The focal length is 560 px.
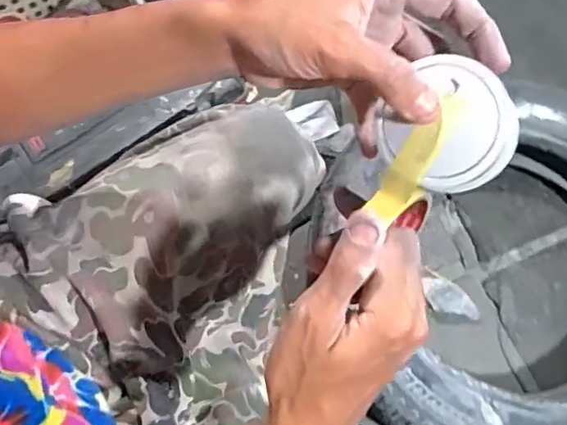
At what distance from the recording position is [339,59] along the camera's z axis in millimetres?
275

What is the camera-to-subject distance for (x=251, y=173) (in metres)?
0.459

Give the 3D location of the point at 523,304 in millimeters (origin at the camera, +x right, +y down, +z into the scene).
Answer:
(366, 139, 891)

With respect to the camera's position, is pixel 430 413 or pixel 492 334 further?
pixel 492 334

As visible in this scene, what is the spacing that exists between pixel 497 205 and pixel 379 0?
69.2cm

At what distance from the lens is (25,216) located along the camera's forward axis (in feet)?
1.647

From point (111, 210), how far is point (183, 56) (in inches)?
7.47

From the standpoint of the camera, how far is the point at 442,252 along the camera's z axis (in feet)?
2.968

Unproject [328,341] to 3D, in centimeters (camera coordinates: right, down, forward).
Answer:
(2.3, 6.6, 29.5)

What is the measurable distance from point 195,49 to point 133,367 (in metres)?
0.319

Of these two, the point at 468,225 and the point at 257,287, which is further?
the point at 468,225

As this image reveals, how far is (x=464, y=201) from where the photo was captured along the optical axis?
91.5 centimetres

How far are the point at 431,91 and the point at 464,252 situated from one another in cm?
67.1

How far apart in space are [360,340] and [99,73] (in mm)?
227

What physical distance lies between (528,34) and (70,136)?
0.958m

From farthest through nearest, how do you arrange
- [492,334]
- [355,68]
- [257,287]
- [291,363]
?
[492,334], [257,287], [291,363], [355,68]

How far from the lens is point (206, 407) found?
0.546 meters

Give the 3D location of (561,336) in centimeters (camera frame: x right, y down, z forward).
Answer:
(41.6, 18.5, 88.2)

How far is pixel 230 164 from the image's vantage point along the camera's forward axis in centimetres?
46.0

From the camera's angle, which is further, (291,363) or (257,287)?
(257,287)

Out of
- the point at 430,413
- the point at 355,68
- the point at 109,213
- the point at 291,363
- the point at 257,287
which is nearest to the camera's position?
the point at 355,68

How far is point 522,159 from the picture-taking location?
0.920m

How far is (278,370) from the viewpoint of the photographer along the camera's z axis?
30.5 cm
